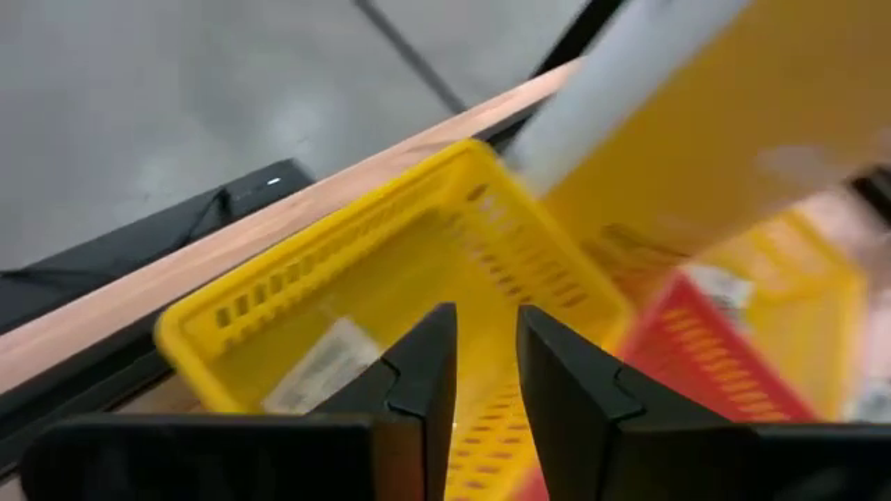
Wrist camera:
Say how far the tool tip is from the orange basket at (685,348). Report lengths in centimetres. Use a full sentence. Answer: The separation between the fingertips and the orange basket at (685,348) measures 19.0 cm.
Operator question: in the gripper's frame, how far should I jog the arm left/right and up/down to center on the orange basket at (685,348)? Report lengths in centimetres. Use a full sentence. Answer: The alignment correction needed for the orange basket at (685,348) in the tool frame is 12.2 cm to the right and 8.0 cm down.
